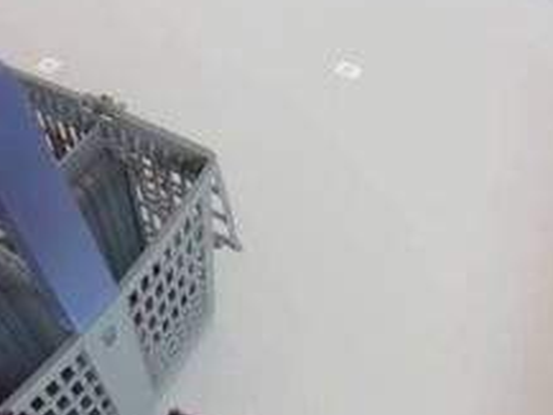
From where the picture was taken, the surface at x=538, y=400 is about 11.1 inches away.
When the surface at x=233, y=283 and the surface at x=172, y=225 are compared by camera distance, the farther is the surface at x=233, y=283.
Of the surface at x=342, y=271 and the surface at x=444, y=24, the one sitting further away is the surface at x=444, y=24.
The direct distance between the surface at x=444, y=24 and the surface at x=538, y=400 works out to 12.9 inches.
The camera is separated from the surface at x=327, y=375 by 11.2 inches.
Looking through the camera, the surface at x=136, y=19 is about 18.6 inches away.
